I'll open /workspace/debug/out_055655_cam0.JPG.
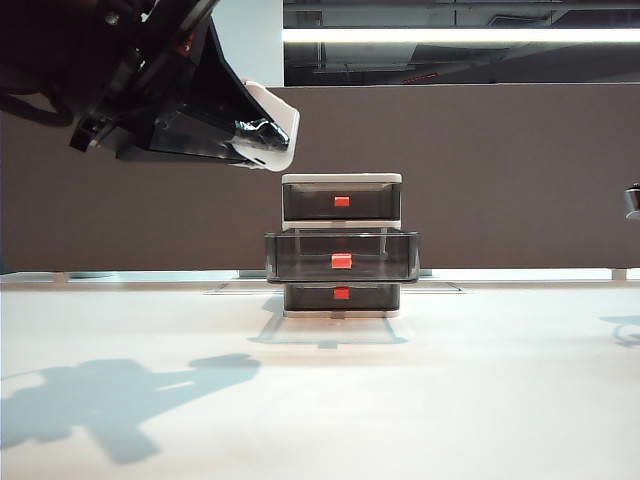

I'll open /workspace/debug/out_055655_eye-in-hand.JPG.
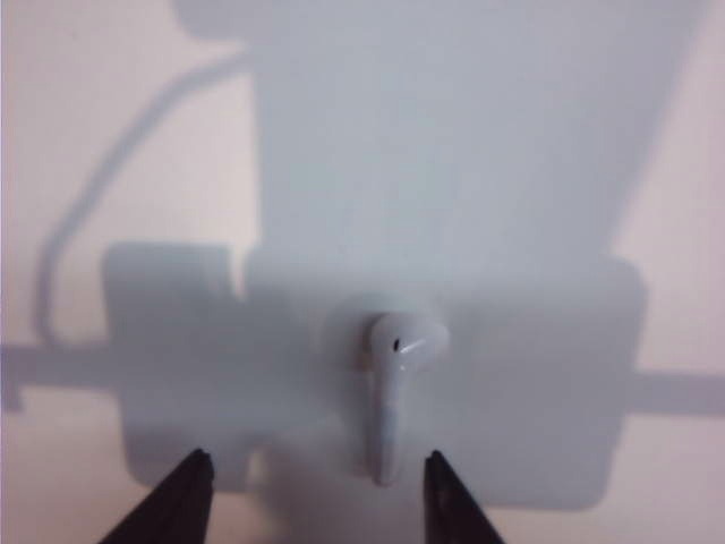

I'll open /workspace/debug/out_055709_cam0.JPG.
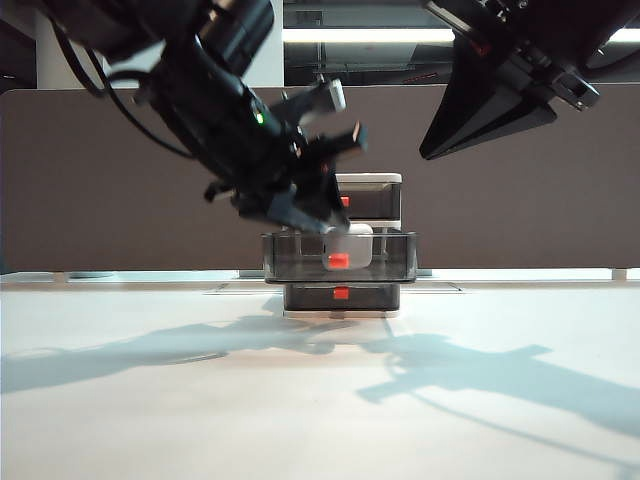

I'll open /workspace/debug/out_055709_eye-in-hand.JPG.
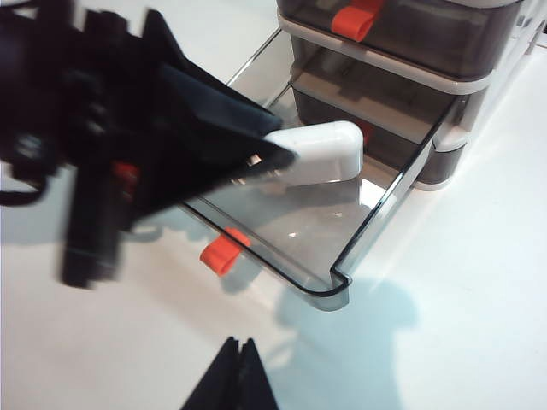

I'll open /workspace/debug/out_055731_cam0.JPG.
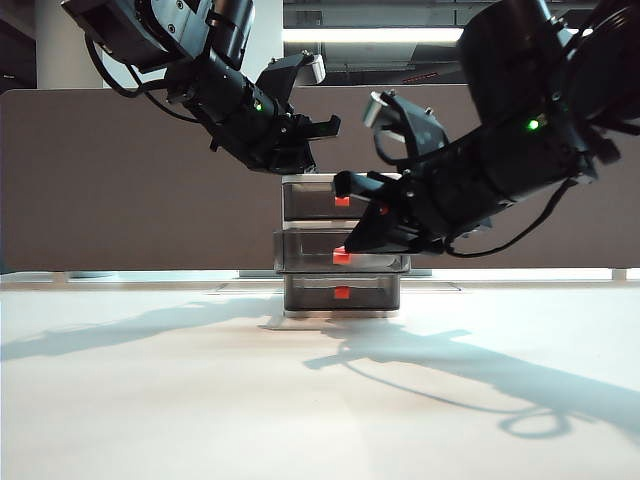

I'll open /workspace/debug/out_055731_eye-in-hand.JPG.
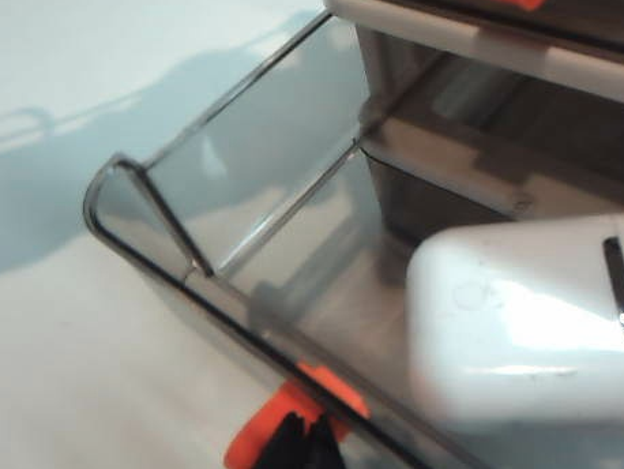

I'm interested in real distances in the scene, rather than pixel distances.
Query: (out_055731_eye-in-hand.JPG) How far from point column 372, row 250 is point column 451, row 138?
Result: 6.7 cm.
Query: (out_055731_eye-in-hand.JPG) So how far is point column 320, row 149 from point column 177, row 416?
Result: 12.4 cm.
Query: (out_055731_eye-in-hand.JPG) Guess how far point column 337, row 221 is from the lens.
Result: 24.3 cm.
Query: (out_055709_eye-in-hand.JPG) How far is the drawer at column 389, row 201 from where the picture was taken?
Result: 18.8 cm.
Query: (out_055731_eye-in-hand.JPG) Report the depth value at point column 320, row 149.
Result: 27.1 cm.
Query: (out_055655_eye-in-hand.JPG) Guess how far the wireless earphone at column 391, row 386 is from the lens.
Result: 12.4 cm.
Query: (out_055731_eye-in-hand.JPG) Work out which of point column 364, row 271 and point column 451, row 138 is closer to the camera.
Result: Point column 451, row 138.
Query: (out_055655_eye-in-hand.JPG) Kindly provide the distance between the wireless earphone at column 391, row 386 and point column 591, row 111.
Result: 7.5 cm.
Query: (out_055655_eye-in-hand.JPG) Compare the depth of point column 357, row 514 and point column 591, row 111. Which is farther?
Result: Point column 357, row 514.
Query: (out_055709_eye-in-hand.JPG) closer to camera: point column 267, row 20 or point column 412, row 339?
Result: Point column 412, row 339.
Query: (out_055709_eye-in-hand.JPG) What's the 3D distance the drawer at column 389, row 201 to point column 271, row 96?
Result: 12.3 cm.
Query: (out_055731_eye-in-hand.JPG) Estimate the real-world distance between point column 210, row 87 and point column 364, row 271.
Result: 14.9 cm.
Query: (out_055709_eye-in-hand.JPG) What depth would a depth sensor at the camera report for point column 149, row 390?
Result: 24.9 cm.
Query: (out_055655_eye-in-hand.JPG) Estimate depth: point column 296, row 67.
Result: 10.6 cm.
